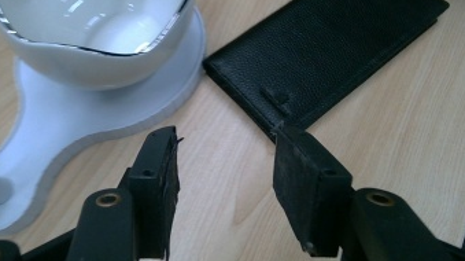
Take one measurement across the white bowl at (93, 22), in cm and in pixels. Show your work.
Real span ≈ 10.7 cm
Edge pixels: (2, 28), (185, 28)
Span in the image = 185 - 2 = 183 px
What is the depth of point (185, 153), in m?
0.227
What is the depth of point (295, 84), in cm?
22.5
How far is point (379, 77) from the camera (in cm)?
23.8
